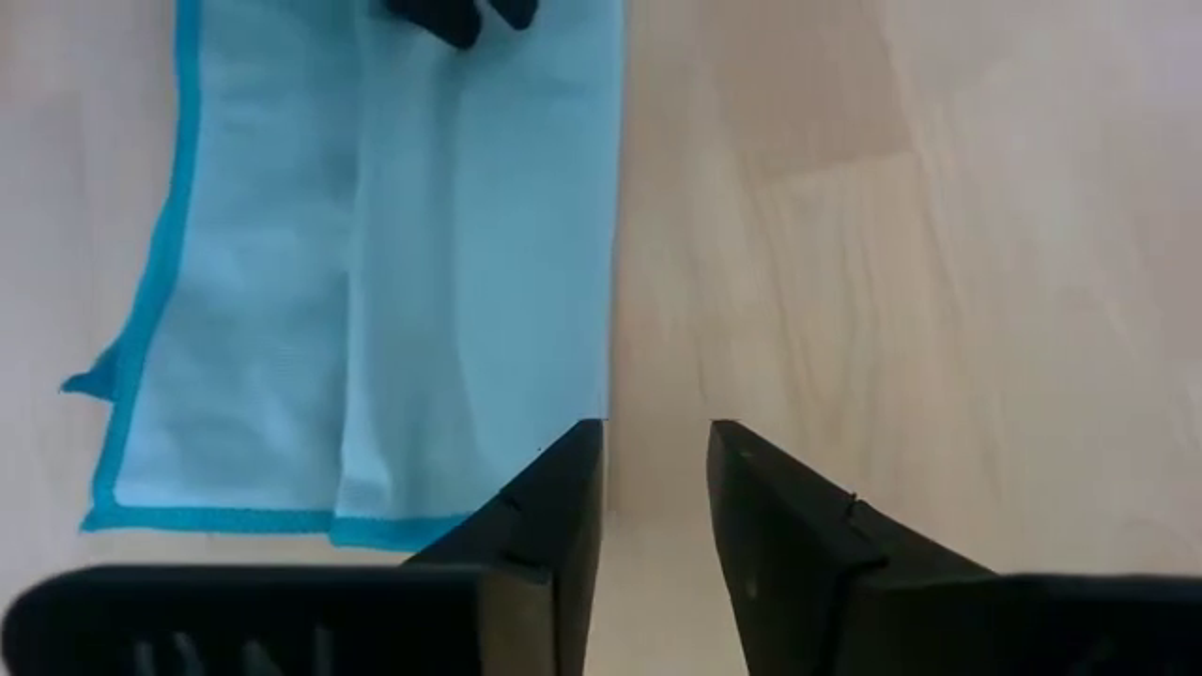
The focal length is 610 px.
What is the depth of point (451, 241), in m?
0.164
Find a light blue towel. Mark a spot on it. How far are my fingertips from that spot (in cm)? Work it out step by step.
Where the fingertips would meet: pixel (662, 451), depth: about 11.0 cm
Light blue towel: pixel (357, 357), depth: about 15.9 cm
Ahead = object depth - fingertip depth = 15.9 - 11.0 = 4.9 cm
Right of the fingertips: about -7.5 cm
Down from the fingertips: about -1.6 cm
Straight-line distance = sqrt(ahead^2 + right^2 + down^2) = sqrt(4.9^2 + (-7.5)^2 + (-1.6)^2) = 9.1 cm
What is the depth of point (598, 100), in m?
0.164
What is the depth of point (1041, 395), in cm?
14.8
